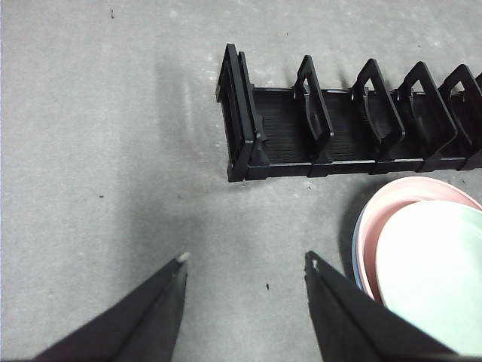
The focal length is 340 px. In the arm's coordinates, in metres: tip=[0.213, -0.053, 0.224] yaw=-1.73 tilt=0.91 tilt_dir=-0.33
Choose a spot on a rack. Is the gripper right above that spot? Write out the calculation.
Rack: pixel (302, 130)
Spot straight below the gripper: (200, 336)
Error right in the image ≈ 0.107 m
Error up in the image ≈ 0.226 m
Image right, in the arm's axes = (cos(yaw), sin(yaw)) = (cos(-1.73), sin(-1.73)) = (-0.159, -0.987)
Image up, in the arm's axes = (-sin(yaw), cos(yaw)) = (0.987, -0.159)
Move = error right × image right + error up × image up = 0.107 × (-0.159, -0.987) + 0.226 × (0.987, -0.159) = (0.206, -0.142) m
Target = tip + move = (0.213, -0.053) + (0.206, -0.142) = (0.419, -0.195) m
Distance to move = √(0.206² + (-0.142)²) = 0.250 m
Lined up (within 0.02 m)? 0.250 ≥ 0.02, so no
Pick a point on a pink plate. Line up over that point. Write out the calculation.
Pink plate: pixel (404, 191)
Spot straight below the gripper: (200, 336)
Error right in the image ≈ 0.217 m
Error up in the image ≈ 0.150 m
Image right, in the arm's axes = (cos(yaw), sin(yaw)) = (cos(-1.73), sin(-1.73)) = (-0.159, -0.987)
Image up, in the arm's axes = (-sin(yaw), cos(yaw)) = (0.987, -0.159)
Move = error right × image right + error up × image up = 0.217 × (-0.159, -0.987) + 0.150 × (0.987, -0.159) = (0.114, -0.238) m
Target = tip + move = (0.213, -0.053) + (0.114, -0.238) = (0.327, -0.291) m
Distance to move = √(0.114² + (-0.238)²) = 0.264 m
Lined up to begin with (within 0.02 m)? 0.264 ≥ 0.02, so no
